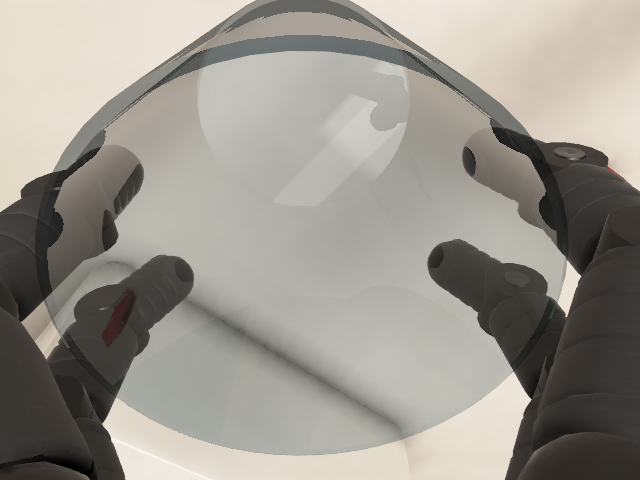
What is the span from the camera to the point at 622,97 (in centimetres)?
39.1

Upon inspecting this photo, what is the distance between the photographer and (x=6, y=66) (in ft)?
1.196

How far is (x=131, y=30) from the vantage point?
0.352 m

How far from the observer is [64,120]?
0.390m

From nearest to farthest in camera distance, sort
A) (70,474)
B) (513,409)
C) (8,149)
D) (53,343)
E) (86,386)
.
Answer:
(70,474), (86,386), (53,343), (8,149), (513,409)

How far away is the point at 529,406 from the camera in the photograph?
9.6cm

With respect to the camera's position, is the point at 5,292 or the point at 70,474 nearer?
the point at 70,474

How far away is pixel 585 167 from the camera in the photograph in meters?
0.095

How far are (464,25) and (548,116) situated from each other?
11.5 cm

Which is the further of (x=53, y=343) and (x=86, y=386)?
(x=53, y=343)

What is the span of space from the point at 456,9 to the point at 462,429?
21.95 inches

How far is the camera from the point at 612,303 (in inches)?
2.39

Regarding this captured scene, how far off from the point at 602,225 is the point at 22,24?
422 millimetres

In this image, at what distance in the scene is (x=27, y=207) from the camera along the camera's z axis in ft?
0.293

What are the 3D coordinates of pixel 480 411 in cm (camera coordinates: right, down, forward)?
(22.6, 24.1, 63.1)

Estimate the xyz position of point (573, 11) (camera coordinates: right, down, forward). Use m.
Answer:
(0.199, -0.180, 0.352)

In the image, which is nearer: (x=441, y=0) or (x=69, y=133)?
(x=441, y=0)

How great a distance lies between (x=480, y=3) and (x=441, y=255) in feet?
0.966

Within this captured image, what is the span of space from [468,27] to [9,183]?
0.431 m

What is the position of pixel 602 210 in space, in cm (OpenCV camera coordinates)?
(5.2, -0.5, 8.3)

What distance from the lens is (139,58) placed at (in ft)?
1.193

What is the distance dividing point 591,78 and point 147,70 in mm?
373

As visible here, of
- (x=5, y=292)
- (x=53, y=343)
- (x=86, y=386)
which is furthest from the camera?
(x=53, y=343)
